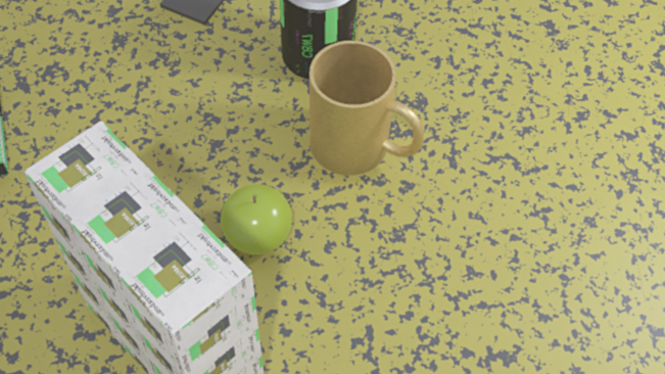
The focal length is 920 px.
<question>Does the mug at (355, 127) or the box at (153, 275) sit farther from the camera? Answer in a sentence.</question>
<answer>The mug sits farther back.</answer>
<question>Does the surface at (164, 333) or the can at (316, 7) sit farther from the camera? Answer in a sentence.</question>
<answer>The can at (316, 7) sits farther back.</answer>
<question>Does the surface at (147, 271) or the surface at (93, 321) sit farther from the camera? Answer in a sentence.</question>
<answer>The surface at (93, 321) sits farther back.</answer>
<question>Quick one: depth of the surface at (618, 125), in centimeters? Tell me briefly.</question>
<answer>89.7 cm, roughly.</answer>
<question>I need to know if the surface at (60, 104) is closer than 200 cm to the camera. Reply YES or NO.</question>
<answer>YES</answer>
